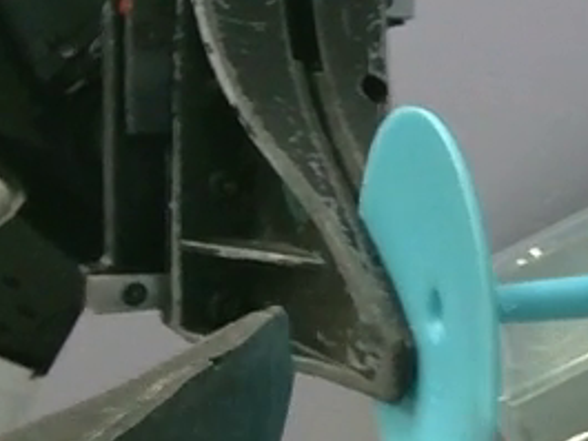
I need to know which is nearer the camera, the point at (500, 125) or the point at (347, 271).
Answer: the point at (347, 271)
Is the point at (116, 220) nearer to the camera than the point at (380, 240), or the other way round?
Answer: the point at (380, 240)
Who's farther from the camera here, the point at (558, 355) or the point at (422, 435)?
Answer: the point at (558, 355)
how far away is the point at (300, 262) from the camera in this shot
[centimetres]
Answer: approximately 22.2 cm
